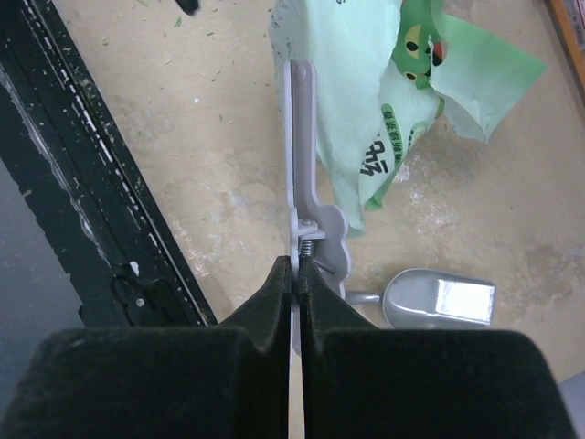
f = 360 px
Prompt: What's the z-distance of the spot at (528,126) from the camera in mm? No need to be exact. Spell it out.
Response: four hundred thirty-seven millimetres

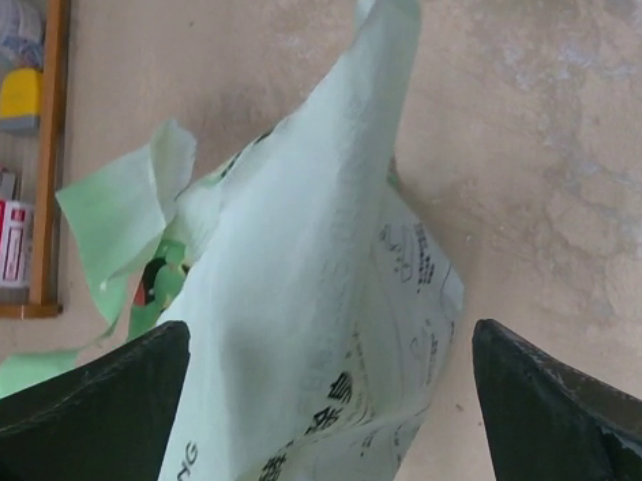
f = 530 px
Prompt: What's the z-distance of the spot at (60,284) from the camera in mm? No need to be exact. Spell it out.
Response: four hundred sixty-two millimetres

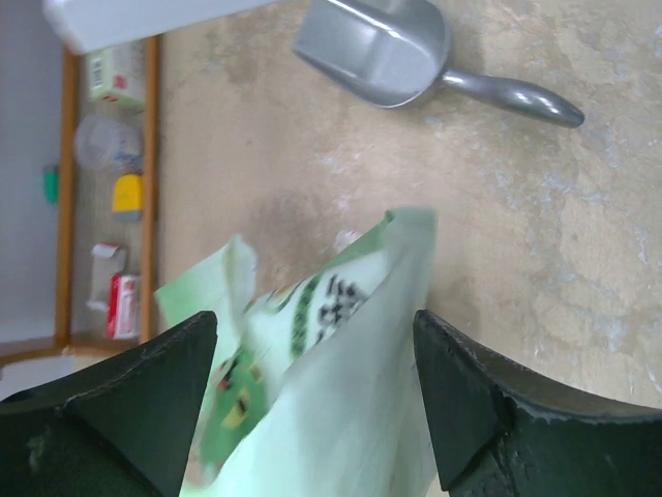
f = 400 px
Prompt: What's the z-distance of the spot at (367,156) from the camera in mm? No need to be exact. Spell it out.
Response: three hundred forty-four millimetres

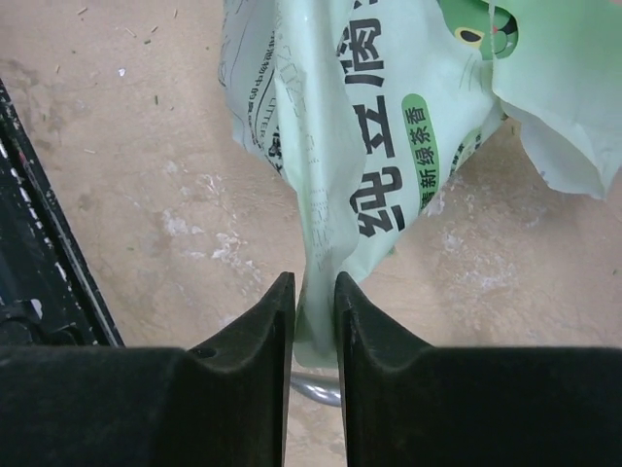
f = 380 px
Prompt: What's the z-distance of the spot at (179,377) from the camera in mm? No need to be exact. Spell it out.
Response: forty millimetres

